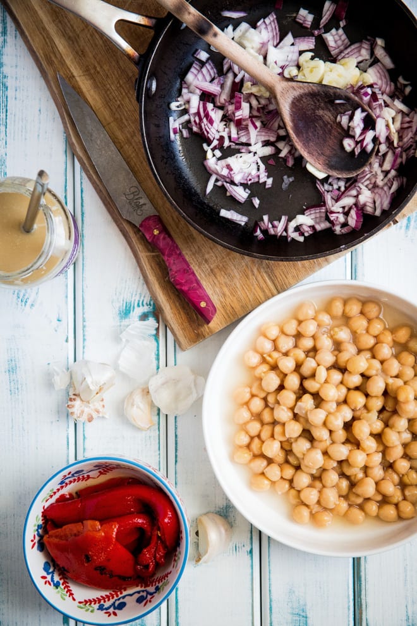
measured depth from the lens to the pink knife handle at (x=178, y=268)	0.603 meters.
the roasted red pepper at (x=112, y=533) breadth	0.078 meters.
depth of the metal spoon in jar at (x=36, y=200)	0.525 meters.
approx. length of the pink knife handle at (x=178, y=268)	0.092 meters.
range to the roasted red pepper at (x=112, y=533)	0.579 meters.
